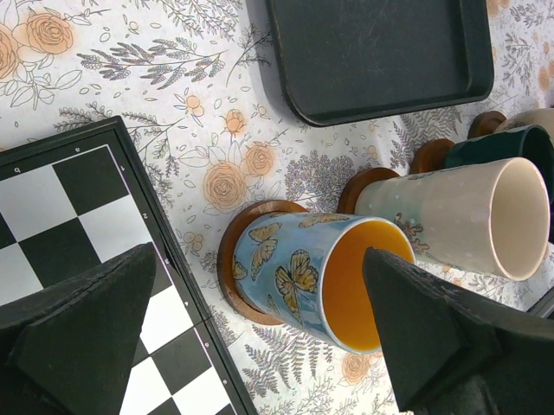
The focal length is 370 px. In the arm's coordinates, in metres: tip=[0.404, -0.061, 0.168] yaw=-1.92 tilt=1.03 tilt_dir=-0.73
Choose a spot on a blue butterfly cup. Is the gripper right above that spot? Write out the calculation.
Blue butterfly cup: at (300, 250)
Spot straight below the gripper: (165, 245)
Offset right in the picture: about 0.061 m
Offset up in the picture: about -0.001 m
Picture right, in the arm's axes = (cos(yaw), sin(yaw)) = (cos(-1.92), sin(-1.92)) = (-0.342, -0.940)
Picture up, in the arm's axes = (-sin(yaw), cos(yaw)) = (0.940, -0.342)
Move = offset right * picture right + offset up * picture up = 0.061 * (-0.342, -0.940) + (-0.001) * (0.940, -0.342) = (-0.022, -0.057) m
Target = tip + move = (0.404, -0.061) + (-0.022, -0.057) = (0.382, -0.118) m
Length of the move = sqrt((-0.022)^2 + (-0.057)^2) = 0.061 m
Lined up (within 0.02 m)? 0.061 >= 0.02, so no
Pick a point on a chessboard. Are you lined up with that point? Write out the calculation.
Chessboard: at (15, 220)
Spot straight below the gripper: (165, 245)
Offset right in the picture: about -0.089 m
Offset up in the picture: about 0.017 m
Picture right, in the arm's axes = (cos(yaw), sin(yaw)) = (cos(-1.92), sin(-1.92)) = (-0.342, -0.940)
Picture up, in the arm's axes = (-sin(yaw), cos(yaw)) = (0.940, -0.342)
Move = offset right * picture right + offset up * picture up = -0.089 * (-0.342, -0.940) + 0.017 * (0.940, -0.342) = (0.046, 0.078) m
Target = tip + move = (0.404, -0.061) + (0.046, 0.078) = (0.450, 0.017) m
Length of the move = sqrt(0.046^2 + 0.078^2) = 0.091 m
Lined up (within 0.02 m)? 0.091 >= 0.02, so no
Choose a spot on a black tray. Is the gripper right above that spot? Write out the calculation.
Black tray: at (382, 58)
Spot straight below the gripper: (165, 245)
Offset right in the picture: about 0.240 m
Offset up in the picture: about 0.199 m
Picture right, in the arm's axes = (cos(yaw), sin(yaw)) = (cos(-1.92), sin(-1.92)) = (-0.342, -0.940)
Picture up, in the arm's axes = (-sin(yaw), cos(yaw)) = (0.940, -0.342)
Move = offset right * picture right + offset up * picture up = 0.240 * (-0.342, -0.940) + 0.199 * (0.940, -0.342) = (0.105, -0.294) m
Target = tip + move = (0.404, -0.061) + (0.105, -0.294) = (0.509, -0.355) m
Length of the move = sqrt(0.105^2 + (-0.294)^2) = 0.312 m
Lined up (within 0.02 m)? 0.312 >= 0.02, so no
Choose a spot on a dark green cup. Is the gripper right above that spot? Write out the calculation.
Dark green cup: at (522, 142)
Spot straight below the gripper: (165, 245)
Offset right in the picture: about 0.319 m
Offset up in the picture: about 0.095 m
Picture right, in the arm's axes = (cos(yaw), sin(yaw)) = (cos(-1.92), sin(-1.92)) = (-0.342, -0.940)
Picture up, in the arm's axes = (-sin(yaw), cos(yaw)) = (0.940, -0.342)
Move = offset right * picture right + offset up * picture up = 0.319 * (-0.342, -0.940) + 0.095 * (0.940, -0.342) = (-0.020, -0.332) m
Target = tip + move = (0.404, -0.061) + (-0.020, -0.332) = (0.384, -0.393) m
Length of the move = sqrt((-0.020)^2 + (-0.332)^2) = 0.333 m
Lined up (within 0.02 m)? 0.333 >= 0.02, so no
